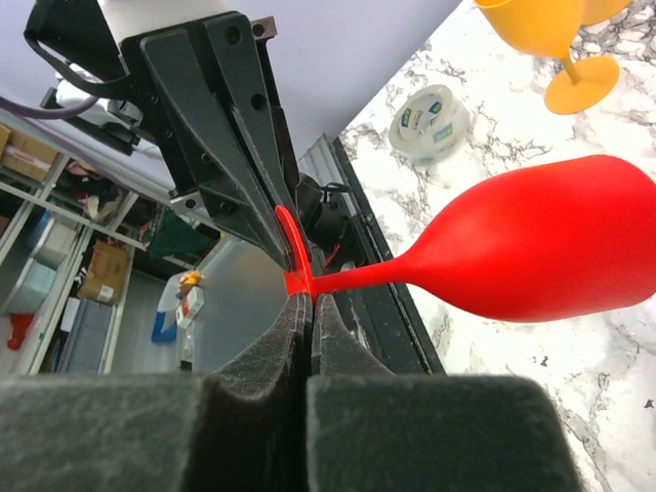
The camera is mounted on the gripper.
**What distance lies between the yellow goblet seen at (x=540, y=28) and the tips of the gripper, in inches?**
I'd put it at 14.4 inches.

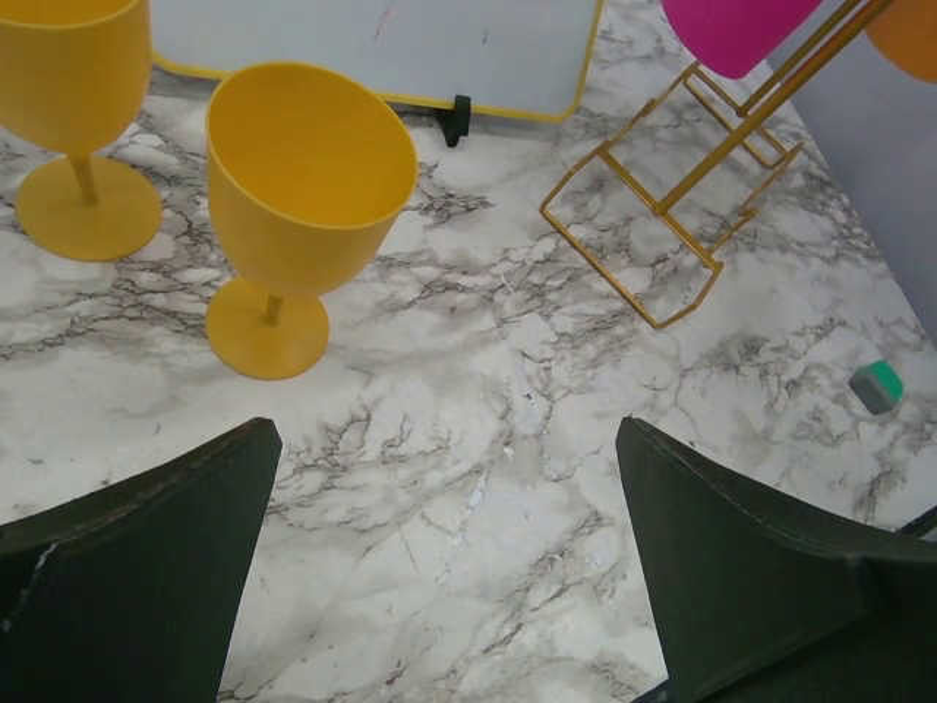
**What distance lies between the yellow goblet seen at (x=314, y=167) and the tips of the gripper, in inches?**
I'd put it at 7.3 inches.

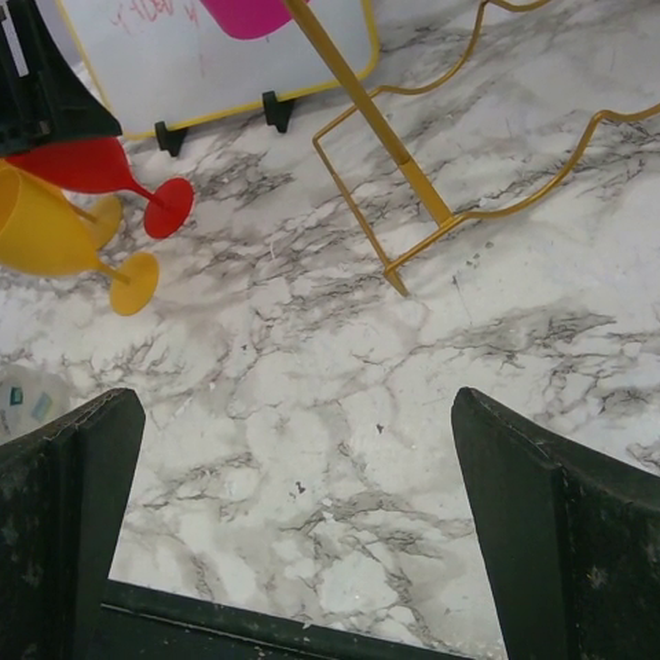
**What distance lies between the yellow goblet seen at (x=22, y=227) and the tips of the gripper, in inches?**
I'd put it at 15.6 inches.

